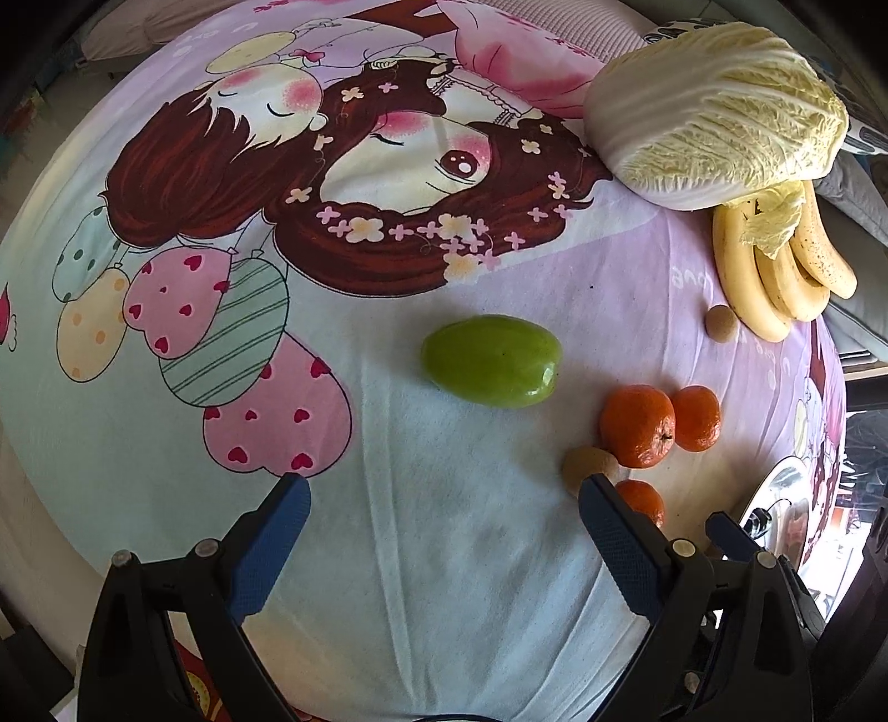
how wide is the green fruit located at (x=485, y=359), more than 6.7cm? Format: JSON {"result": false}
